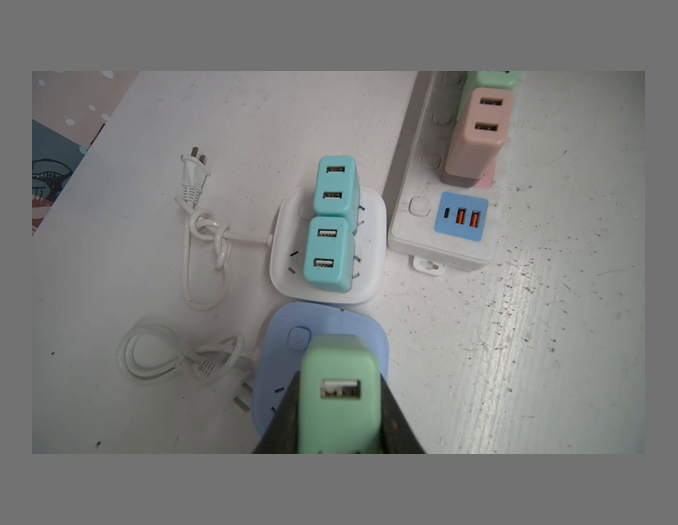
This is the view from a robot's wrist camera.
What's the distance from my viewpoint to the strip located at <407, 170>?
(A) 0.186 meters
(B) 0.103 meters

A

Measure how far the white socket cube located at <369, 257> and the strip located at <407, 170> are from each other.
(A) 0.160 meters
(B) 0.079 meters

B

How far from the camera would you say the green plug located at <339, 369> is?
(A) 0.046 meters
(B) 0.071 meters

B

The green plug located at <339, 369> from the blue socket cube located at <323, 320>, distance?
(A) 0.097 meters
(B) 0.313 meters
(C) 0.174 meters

A

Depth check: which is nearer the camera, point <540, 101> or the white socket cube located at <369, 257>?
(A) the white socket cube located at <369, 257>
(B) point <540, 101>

A

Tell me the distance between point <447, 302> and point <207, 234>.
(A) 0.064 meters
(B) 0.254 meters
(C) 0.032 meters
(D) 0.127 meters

B

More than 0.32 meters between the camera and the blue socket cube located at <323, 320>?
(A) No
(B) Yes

A

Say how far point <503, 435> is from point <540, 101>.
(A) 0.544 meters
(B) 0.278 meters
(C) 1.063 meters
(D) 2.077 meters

B

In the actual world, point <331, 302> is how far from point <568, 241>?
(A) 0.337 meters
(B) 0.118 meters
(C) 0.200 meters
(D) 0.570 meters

C

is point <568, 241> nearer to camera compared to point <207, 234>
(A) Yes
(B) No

A

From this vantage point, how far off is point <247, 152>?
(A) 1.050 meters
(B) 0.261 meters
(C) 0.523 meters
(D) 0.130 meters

B

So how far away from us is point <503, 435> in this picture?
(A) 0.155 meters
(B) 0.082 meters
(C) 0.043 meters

A

